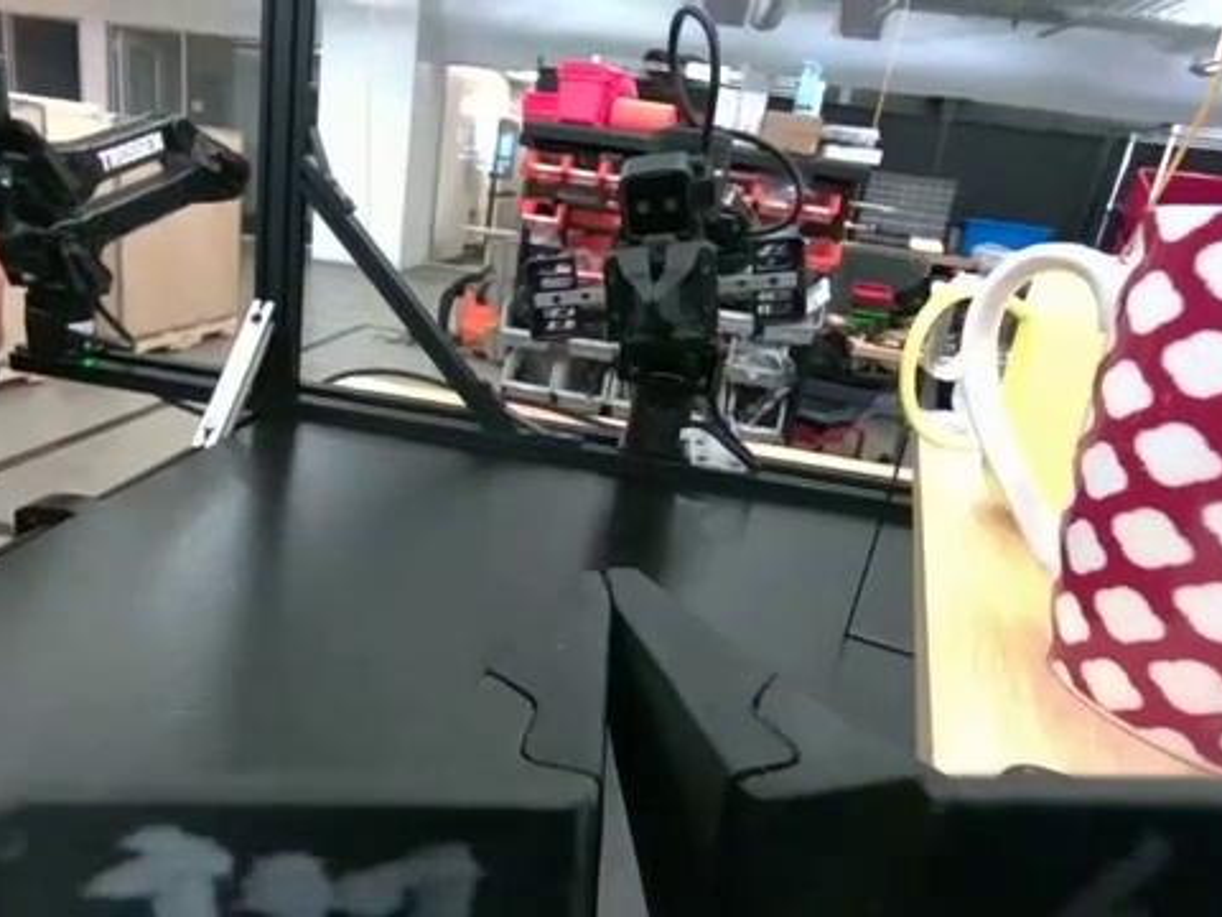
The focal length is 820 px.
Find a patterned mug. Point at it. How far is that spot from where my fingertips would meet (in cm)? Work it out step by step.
Where the fingertips would meet: pixel (600, 601), depth ~ 10.9 cm
Patterned mug: pixel (1182, 551), depth ~ 15.4 cm
Forward = object depth - fingertip depth = 15.4 - 10.9 = 4.5 cm
Right of the fingertips ~ 11.6 cm
Down from the fingertips ~ -0.1 cm
Total distance = sqrt(forward**2 + right**2 + down**2) = sqrt(4.5**2 + 11.6**2 + (-0.1)**2) = 12.4 cm
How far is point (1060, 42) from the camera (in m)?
3.824
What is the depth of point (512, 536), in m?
0.598
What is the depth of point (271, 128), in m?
0.720
